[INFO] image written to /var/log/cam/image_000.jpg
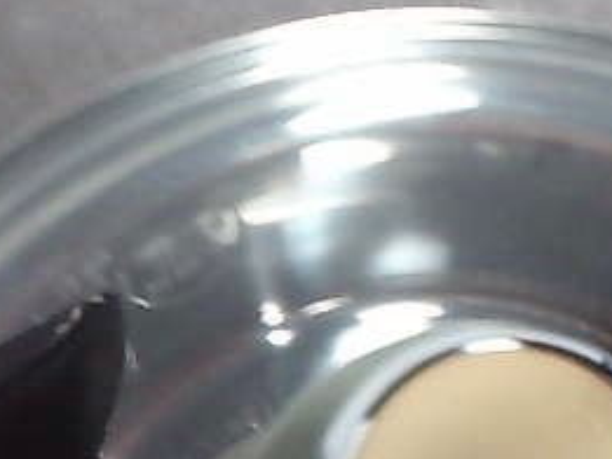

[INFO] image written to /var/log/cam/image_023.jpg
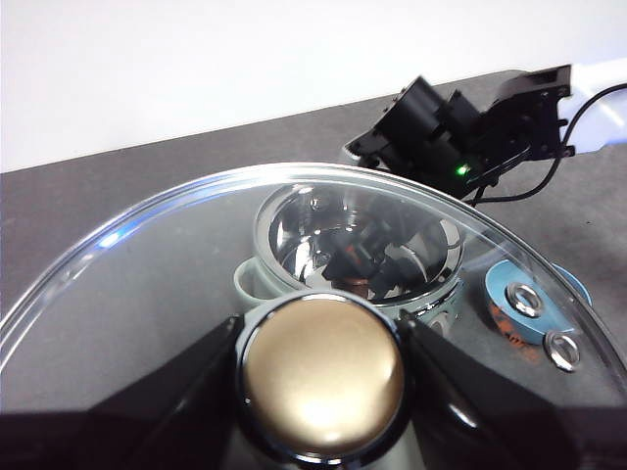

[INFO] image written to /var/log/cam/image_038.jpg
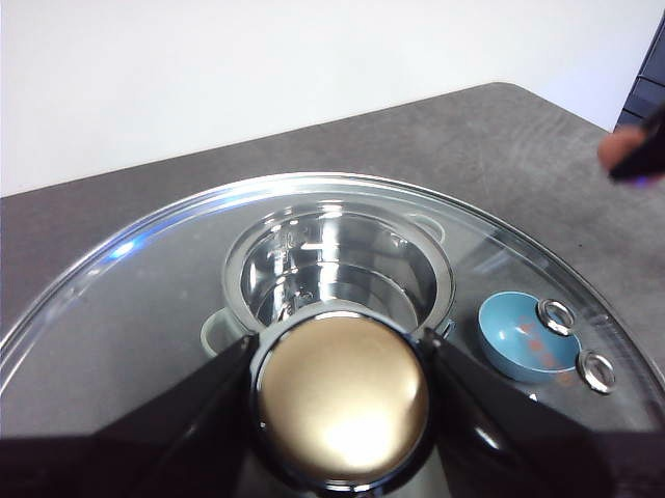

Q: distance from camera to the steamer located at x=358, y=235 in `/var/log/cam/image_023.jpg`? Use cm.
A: 23 cm
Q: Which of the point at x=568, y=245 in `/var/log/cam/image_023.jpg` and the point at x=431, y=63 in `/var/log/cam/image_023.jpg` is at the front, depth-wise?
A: the point at x=568, y=245 in `/var/log/cam/image_023.jpg`
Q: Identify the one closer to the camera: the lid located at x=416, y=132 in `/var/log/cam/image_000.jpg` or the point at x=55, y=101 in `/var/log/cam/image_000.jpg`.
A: the lid located at x=416, y=132 in `/var/log/cam/image_000.jpg`
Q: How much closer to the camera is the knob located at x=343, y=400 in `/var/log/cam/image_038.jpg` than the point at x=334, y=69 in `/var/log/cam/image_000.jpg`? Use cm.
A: 12 cm
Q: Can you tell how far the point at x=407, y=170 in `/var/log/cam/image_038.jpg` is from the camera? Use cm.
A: 87 cm
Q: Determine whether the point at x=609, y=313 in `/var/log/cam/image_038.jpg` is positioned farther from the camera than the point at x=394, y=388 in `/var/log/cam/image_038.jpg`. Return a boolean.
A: true
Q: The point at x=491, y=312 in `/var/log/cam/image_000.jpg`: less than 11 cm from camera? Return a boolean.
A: false
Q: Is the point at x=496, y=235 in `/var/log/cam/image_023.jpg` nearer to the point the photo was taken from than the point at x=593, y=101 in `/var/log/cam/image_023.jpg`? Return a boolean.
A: true
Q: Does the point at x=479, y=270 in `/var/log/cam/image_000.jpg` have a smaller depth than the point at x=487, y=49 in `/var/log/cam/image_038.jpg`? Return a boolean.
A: true
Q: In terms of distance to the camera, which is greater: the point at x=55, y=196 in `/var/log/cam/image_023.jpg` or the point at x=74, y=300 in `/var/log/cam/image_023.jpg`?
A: the point at x=55, y=196 in `/var/log/cam/image_023.jpg`
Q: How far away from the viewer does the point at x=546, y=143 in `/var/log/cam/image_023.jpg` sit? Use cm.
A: 38 cm
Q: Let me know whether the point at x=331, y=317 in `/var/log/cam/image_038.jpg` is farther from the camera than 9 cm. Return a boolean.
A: true
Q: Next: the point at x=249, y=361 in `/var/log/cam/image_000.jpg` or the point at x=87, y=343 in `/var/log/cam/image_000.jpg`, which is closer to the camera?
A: the point at x=87, y=343 in `/var/log/cam/image_000.jpg`
